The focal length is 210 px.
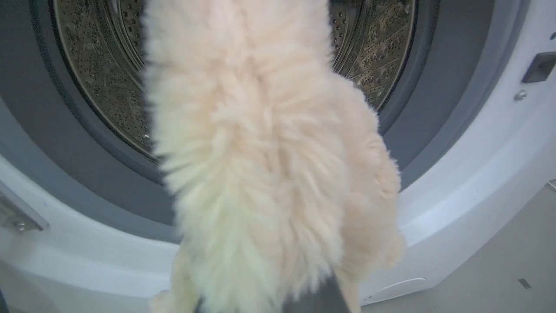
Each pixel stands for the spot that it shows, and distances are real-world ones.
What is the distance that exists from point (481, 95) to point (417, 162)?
69 mm

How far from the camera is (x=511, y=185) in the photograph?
0.190 meters

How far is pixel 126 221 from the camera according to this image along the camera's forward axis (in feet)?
0.585

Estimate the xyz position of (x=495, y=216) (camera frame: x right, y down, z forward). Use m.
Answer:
(0.245, 0.073, 0.224)

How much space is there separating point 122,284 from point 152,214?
10.4 cm

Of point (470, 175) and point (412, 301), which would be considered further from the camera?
point (412, 301)

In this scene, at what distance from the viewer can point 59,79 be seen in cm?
14.8

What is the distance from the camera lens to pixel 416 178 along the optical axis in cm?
18.8

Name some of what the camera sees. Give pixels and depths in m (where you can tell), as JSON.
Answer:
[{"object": "plush toy", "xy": [265, 165]}, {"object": "perforated steel drum", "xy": [100, 78]}, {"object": "grey-blue door ring", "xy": [439, 100]}, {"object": "washing machine", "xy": [469, 182], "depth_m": 0.209}]

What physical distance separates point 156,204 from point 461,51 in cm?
28.0

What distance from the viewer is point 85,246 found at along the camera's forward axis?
0.639ft

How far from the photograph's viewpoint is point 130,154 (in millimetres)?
202

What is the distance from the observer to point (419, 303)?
42.5cm

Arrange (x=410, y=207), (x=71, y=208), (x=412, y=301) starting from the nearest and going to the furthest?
1. (x=71, y=208)
2. (x=410, y=207)
3. (x=412, y=301)

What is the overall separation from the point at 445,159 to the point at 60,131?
12.00 inches

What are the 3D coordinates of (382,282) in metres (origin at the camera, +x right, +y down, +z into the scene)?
(0.167, 0.205, 0.325)

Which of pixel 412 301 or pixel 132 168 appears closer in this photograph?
pixel 132 168

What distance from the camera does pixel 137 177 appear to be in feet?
0.647
